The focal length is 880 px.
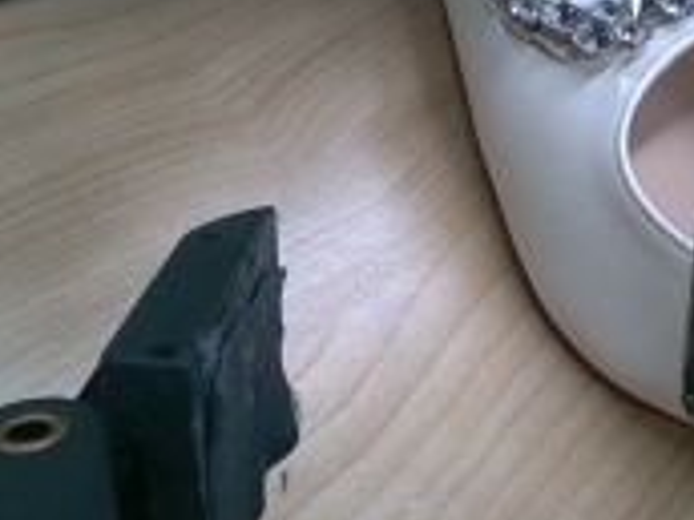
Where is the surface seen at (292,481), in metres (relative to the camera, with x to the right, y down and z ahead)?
(-0.010, 0.040, 0.159)

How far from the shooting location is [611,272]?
0.537ft

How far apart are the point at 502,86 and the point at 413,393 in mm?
65

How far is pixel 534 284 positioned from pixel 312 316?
0.153ft

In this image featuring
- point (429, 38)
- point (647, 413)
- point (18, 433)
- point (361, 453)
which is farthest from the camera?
point (429, 38)

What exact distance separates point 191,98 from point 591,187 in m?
0.085

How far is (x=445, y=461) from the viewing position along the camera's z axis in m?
0.168

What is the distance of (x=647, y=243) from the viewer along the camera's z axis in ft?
0.517

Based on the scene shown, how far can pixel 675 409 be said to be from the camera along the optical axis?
17.3 cm

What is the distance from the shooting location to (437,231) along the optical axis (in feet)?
0.622

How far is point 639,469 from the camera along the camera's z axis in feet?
0.586

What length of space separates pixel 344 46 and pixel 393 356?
0.075m

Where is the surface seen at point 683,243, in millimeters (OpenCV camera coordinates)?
(60, -3, 153)

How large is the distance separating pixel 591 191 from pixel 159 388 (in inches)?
4.39

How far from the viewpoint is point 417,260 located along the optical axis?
185 mm

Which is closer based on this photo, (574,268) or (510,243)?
(574,268)

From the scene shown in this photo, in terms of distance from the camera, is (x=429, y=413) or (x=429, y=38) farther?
(x=429, y=38)

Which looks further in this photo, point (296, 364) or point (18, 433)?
point (296, 364)

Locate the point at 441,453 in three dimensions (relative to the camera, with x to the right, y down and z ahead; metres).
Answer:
(0.019, 0.038, 0.169)

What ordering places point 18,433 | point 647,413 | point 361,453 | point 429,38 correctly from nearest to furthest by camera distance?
1. point 18,433
2. point 361,453
3. point 647,413
4. point 429,38

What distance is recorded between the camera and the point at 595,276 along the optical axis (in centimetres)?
16.6

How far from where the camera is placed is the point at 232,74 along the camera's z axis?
0.192m

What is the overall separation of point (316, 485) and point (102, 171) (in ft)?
0.242
